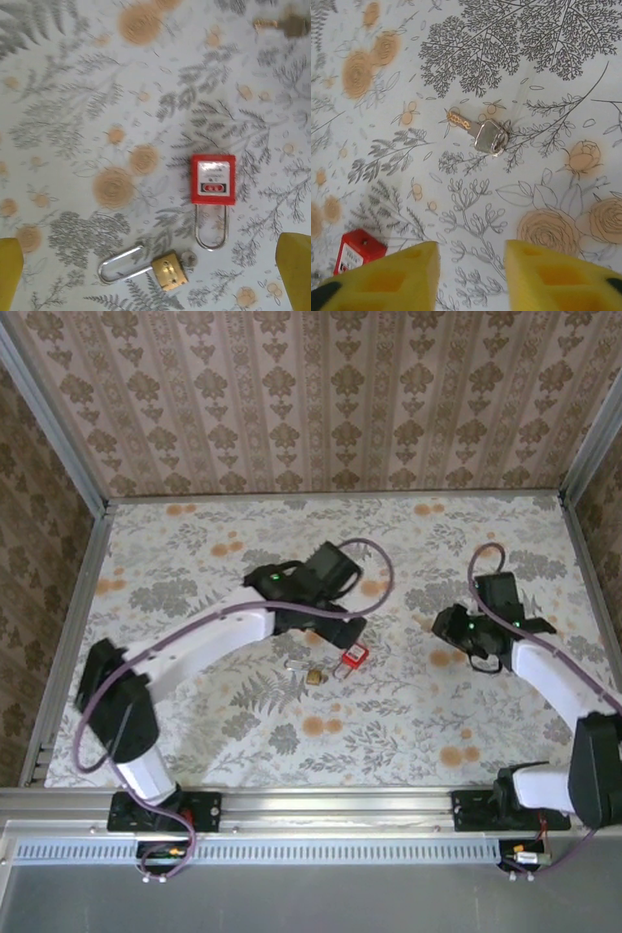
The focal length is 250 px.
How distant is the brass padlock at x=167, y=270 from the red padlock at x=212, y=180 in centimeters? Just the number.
9.3

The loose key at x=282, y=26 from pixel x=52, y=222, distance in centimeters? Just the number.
30.4

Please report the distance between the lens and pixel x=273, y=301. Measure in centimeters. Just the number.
23.7

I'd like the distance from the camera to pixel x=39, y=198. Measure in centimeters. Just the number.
25.9

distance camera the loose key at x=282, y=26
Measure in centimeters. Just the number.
25.3

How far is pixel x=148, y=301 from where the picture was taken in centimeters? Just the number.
24.4

